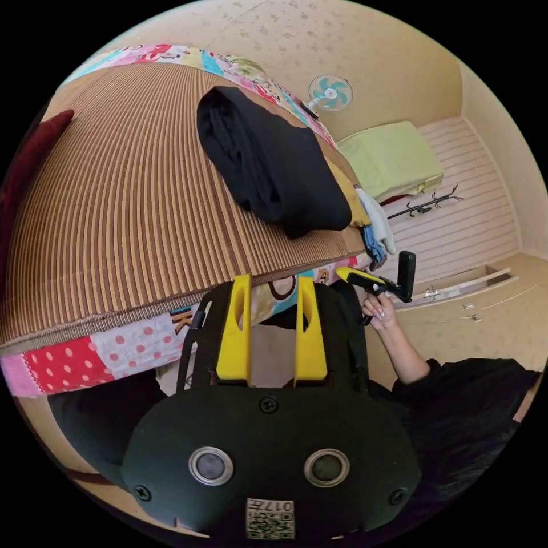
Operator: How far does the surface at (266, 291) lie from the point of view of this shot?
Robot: 31.3 centimetres
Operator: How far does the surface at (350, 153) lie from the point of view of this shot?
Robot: 185.5 centimetres
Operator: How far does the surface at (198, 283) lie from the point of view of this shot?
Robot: 21.8 centimetres
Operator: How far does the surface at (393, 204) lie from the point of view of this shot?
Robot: 205.5 centimetres
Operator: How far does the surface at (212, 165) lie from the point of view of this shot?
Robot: 26.0 centimetres
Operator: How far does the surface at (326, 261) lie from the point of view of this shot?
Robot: 49.0 centimetres
